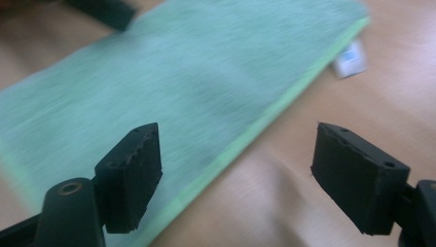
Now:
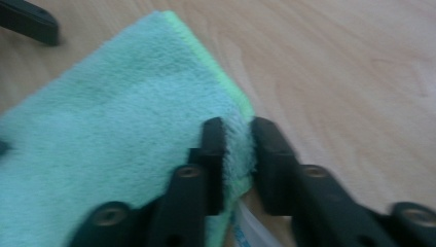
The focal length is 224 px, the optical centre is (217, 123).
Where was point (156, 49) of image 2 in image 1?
out of view
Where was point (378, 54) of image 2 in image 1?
out of view
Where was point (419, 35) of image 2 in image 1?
out of view
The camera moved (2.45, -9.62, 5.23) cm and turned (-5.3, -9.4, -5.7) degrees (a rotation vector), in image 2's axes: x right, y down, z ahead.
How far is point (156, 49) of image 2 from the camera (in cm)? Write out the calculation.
Same point in image 1: out of view, so can't triangulate
Estimated depth ≈ 11.1 cm
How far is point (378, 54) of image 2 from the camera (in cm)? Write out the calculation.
Same point in image 1: out of view, so can't triangulate
Estimated depth ≈ 12.8 cm
